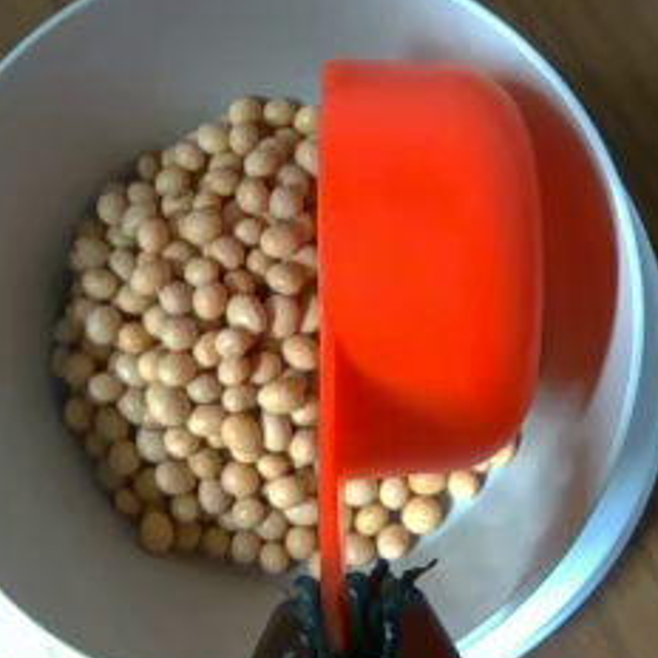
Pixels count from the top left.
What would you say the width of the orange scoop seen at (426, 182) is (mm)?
Maybe 28 millimetres.
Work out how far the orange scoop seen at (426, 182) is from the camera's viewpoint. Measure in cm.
Looks like 11.5 centimetres.
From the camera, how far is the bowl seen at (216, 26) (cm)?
Its depth is about 16.0 centimetres.
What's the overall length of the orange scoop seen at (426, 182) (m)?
Somewhere around 0.054 metres.
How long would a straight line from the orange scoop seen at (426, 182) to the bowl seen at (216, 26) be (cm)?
Around 6.6 centimetres.
